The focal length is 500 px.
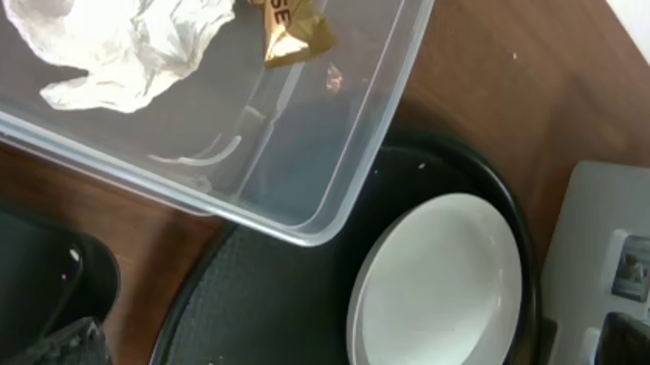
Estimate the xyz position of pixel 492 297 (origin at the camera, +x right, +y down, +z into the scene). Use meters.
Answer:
(0.151, 0.104, 0.446)

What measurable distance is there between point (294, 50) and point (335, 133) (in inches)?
2.57

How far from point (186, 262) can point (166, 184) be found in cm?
10.7

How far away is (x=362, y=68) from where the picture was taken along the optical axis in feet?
0.834

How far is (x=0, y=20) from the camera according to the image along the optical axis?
0.239m

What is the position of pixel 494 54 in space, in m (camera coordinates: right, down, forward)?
(0.153, -0.115, 0.439)

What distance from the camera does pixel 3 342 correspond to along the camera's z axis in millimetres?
253

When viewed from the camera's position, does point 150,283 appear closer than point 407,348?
Yes

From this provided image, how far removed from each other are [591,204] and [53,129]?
1.541ft

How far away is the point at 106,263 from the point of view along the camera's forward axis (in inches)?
10.46

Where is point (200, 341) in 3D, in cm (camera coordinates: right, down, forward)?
(-7.4, 9.4, 30.8)

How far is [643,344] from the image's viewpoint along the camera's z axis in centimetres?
7.9

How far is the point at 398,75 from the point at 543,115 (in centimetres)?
31.0

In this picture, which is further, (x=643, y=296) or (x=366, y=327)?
(x=643, y=296)

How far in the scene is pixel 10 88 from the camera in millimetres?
243

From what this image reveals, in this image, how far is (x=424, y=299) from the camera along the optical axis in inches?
16.07

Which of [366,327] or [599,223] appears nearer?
[366,327]

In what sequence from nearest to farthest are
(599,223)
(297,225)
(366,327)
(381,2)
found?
(297,225), (381,2), (366,327), (599,223)

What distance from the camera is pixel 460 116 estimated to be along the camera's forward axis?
1.382 feet

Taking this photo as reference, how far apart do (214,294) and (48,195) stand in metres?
0.107

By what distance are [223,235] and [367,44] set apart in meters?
0.142

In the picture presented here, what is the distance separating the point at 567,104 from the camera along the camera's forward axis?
1.674ft

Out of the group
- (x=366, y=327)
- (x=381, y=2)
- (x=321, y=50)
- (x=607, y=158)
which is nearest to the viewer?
(x=381, y=2)
